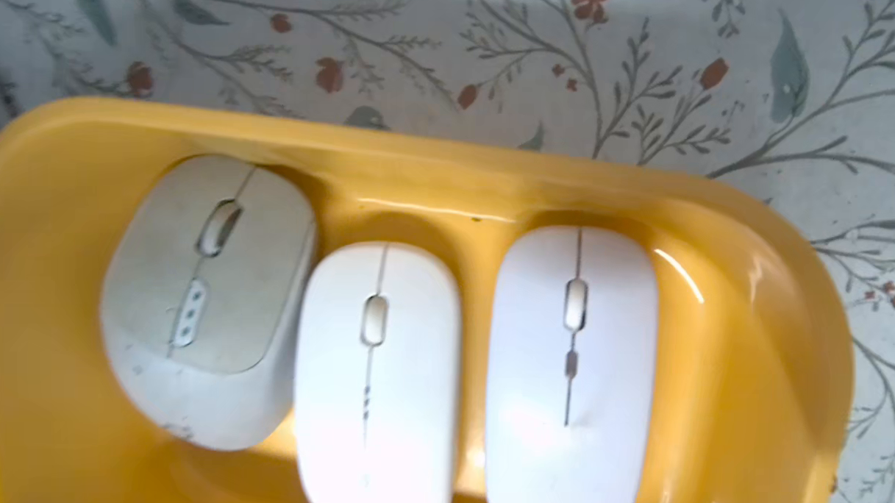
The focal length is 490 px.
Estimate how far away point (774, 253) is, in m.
0.12
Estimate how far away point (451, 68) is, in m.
0.18
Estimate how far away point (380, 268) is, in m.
0.17
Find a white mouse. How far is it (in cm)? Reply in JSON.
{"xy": [377, 347], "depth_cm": 17.1}
